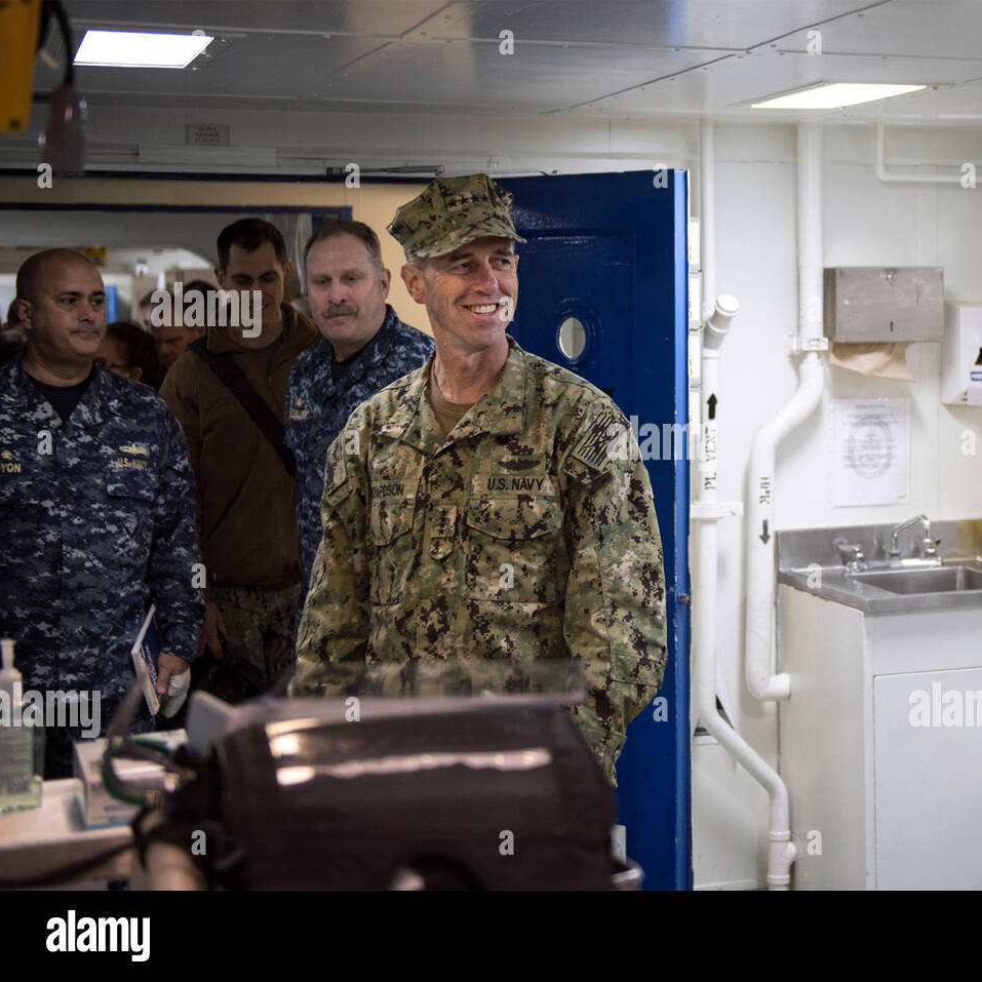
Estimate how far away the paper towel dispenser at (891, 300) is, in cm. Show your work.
Edges: (824, 304), (944, 304)
Actual size ≈ 39.5 cm
Size in pixels = 944 − 824 = 120 px
Focal length ≈ 1290 px
Depth = focal length × actual size / size in pixels = 1290 × 39.5 / 120 = 424.6 cm
